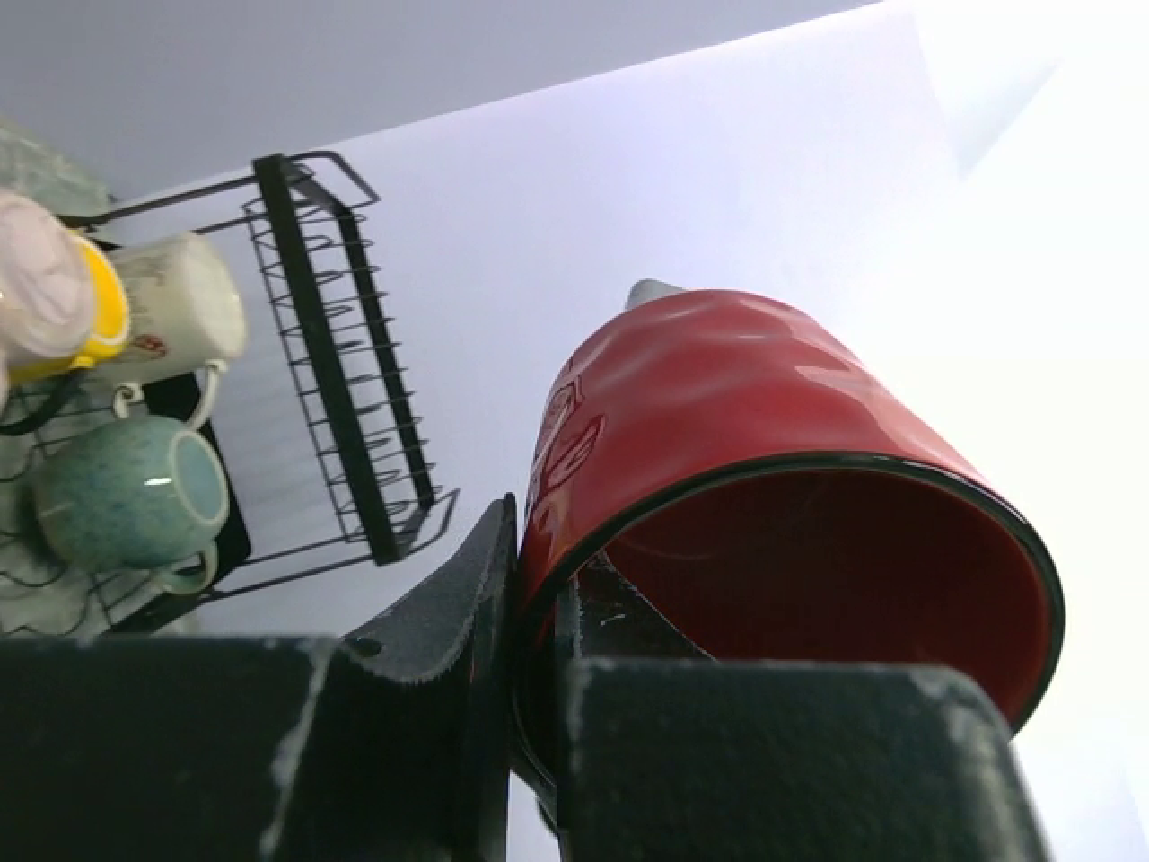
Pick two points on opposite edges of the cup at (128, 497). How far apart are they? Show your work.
True size ≈ 10.4 cm
Opposite edges: (115, 568), (144, 416)
Apparent size = √((144 - 115)² + (568 - 416)²) = 155 px
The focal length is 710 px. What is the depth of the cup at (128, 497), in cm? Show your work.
Distance = focal length × true size / apparent size = 710 × 10.4 / 155 = 47.6 cm
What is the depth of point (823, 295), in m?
0.735
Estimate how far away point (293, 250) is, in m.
0.417
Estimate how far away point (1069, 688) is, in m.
0.740
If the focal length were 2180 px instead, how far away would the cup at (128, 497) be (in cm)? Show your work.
Distance = focal length × true size / apparent size = 2180 × 10.4 / 155 = 146.3 cm
